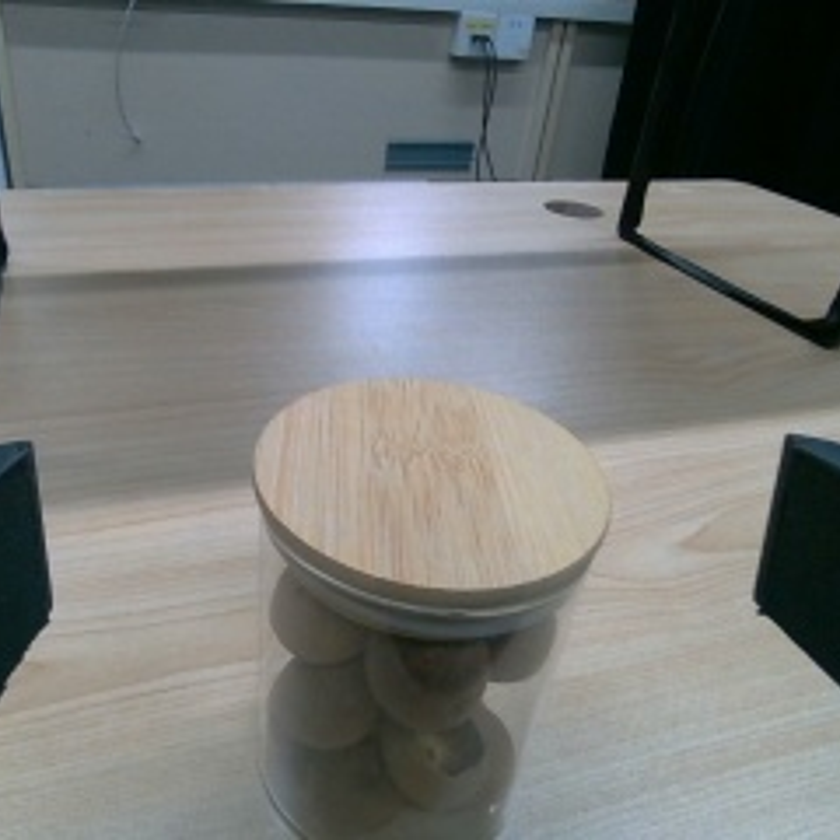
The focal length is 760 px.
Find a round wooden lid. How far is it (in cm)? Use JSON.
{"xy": [498, 526], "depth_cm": 11.9}
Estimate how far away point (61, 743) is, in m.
0.170
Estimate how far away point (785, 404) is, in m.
0.339
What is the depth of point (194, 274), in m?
0.434
